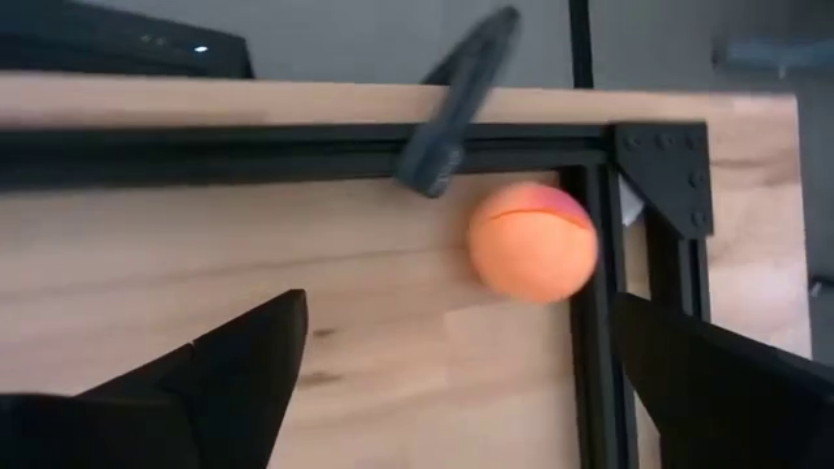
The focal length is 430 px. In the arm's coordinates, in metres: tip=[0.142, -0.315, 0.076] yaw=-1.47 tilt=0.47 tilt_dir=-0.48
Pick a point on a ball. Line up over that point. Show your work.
Ball: at (534, 248)
Where the gripper would land: (384, 284)
Offset right in the image ~ 0.051 m
Offset up in the image ~ 0.017 m
Image right, in the arm's axes = (cos(yaw), sin(yaw)) = (cos(-1.47), sin(-1.47)) = (0.101, -0.995)
Image up, in the arm's axes = (-sin(yaw), cos(yaw)) = (0.995, 0.101)
Move = offset right * image right + offset up * image up = 0.051 * (0.101, -0.995) + 0.017 * (0.995, 0.101) = (0.022, -0.049) m
Target = tip + move = (0.142, -0.315) + (0.022, -0.049) = (0.164, -0.364) m
Distance to move = sqrt(0.022**2 + (-0.049)**2) = 0.054 m
Already lined up (within 0.02 m)? 0.054 >= 0.02, so no
